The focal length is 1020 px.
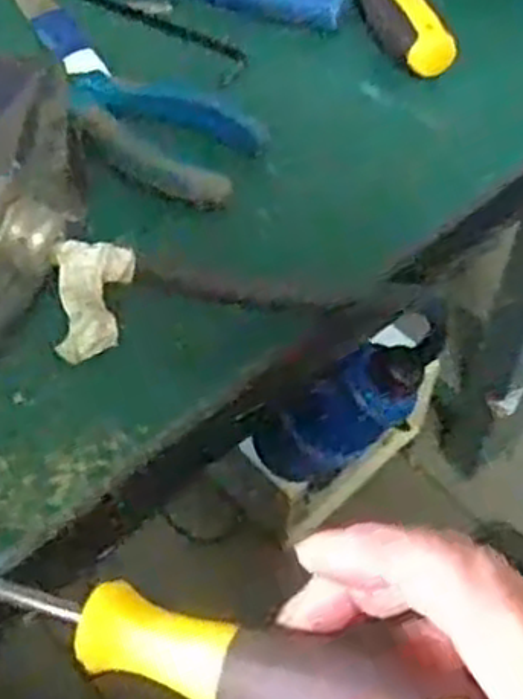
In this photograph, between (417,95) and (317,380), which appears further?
(317,380)

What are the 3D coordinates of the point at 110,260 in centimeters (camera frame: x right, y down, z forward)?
(-5.2, -3.1, 34.9)

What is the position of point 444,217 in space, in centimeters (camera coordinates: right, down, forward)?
(7.6, -5.5, 42.5)

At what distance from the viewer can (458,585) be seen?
0.730ft

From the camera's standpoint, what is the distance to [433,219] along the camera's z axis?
1.396 feet

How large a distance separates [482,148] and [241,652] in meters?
0.272

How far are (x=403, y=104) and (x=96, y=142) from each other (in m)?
0.141

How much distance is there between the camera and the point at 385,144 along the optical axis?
0.451 m

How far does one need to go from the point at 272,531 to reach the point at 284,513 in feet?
0.085

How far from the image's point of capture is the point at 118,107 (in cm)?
44.9

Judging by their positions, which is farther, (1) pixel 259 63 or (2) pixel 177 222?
(1) pixel 259 63

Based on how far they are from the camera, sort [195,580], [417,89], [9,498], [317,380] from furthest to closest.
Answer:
[195,580], [317,380], [417,89], [9,498]

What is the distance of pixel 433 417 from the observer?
1251 millimetres

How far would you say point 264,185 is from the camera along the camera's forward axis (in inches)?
17.24

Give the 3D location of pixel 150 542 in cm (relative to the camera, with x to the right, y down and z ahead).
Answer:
(-12.6, 21.7, 115.0)

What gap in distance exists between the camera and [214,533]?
3.759 feet

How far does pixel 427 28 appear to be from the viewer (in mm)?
459

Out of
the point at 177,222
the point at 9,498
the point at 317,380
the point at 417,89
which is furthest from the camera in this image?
the point at 317,380

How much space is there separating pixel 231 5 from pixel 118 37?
0.058 metres

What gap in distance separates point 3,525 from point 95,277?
91 mm

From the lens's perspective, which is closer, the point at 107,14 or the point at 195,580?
the point at 107,14

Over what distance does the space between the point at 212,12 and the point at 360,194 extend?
13.3 cm

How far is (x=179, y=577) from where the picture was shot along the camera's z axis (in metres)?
1.150
